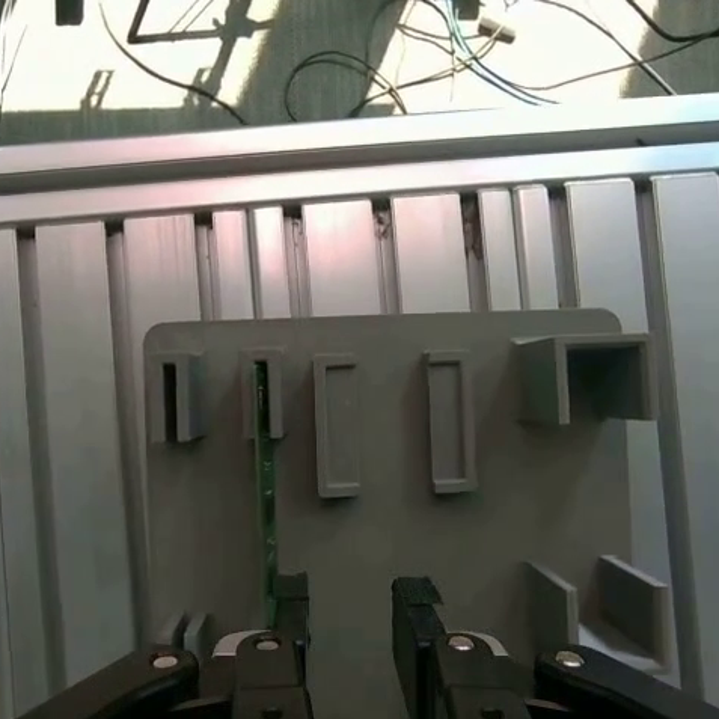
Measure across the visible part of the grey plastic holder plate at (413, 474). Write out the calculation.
Real size ≈ 20.6 cm
Opposite edges: (149, 523), (628, 511)
Size in pixels = √((628 - 149)² + (523 - 511)²) = 479 px
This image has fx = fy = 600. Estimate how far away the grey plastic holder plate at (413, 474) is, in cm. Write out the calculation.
Depth = focal length × real size / size in pixels = 600 × 20.6 / 479 = 25.8 cm
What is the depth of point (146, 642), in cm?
25.7
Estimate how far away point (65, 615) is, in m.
0.258
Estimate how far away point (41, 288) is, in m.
0.264
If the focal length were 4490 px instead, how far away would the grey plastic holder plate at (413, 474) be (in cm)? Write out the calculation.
Depth = focal length × real size / size in pixels = 4490 × 20.6 / 479 = 193.1 cm
